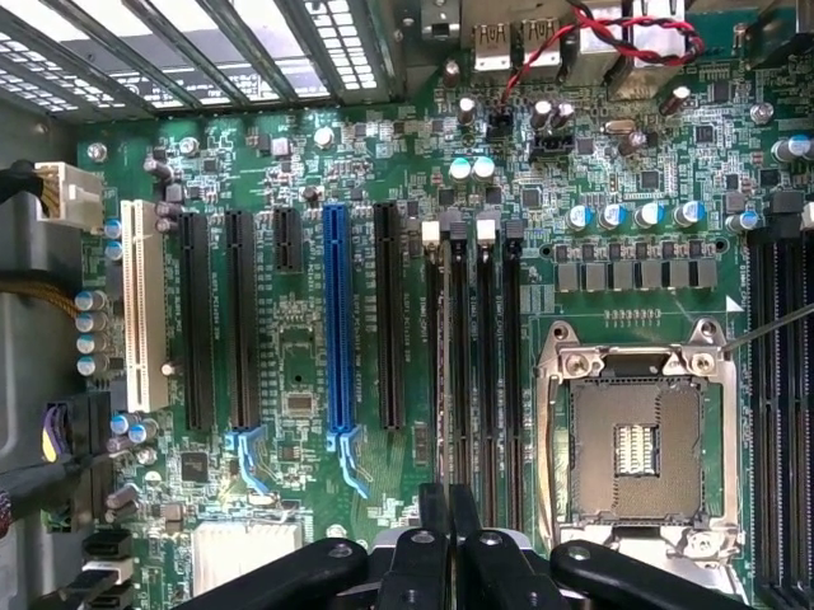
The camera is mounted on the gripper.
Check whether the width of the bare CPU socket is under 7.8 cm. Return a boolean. true
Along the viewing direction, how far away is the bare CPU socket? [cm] about 20 cm
